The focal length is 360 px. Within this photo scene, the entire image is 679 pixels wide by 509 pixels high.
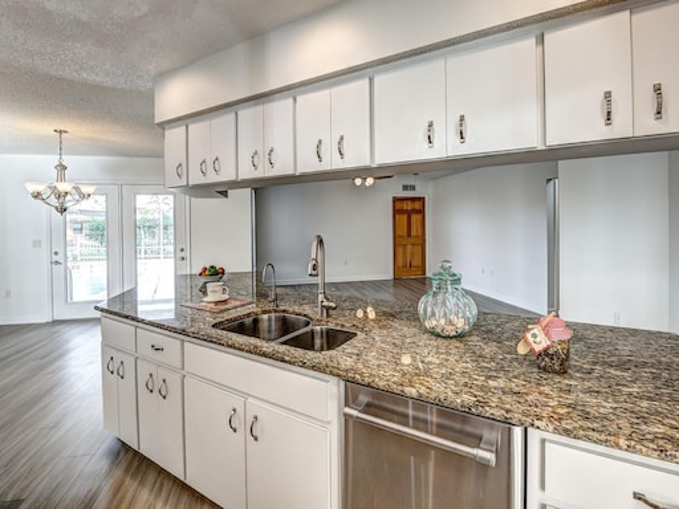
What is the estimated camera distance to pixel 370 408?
1181mm

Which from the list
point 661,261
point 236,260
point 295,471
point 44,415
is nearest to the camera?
point 295,471

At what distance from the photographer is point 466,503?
1.01m

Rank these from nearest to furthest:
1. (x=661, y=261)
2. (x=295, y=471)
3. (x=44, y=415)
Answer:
(x=295, y=471), (x=44, y=415), (x=661, y=261)

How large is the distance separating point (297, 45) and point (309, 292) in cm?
160

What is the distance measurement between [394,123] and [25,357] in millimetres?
4768

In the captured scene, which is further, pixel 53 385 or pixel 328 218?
pixel 328 218

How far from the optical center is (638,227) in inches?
135

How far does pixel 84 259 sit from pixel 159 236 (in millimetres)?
1178

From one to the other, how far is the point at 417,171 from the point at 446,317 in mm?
791

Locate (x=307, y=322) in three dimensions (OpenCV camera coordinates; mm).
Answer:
(-174, 376, 1976)

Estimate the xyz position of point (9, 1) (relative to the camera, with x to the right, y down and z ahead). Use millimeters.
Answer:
(-1634, -1257, 1823)

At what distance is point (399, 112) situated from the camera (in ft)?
5.49

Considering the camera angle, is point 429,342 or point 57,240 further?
point 57,240

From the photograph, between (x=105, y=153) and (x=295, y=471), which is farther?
(x=105, y=153)

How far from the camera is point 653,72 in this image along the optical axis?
1142 mm

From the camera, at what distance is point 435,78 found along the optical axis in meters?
1.58

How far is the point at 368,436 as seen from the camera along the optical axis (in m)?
1.20

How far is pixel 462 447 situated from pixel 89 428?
2731mm

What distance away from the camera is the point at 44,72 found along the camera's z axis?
266 centimetres

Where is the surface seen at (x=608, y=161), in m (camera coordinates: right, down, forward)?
(2.76, -0.96, 3.58)

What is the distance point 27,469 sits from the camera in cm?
215

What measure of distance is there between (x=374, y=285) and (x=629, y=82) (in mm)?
6409
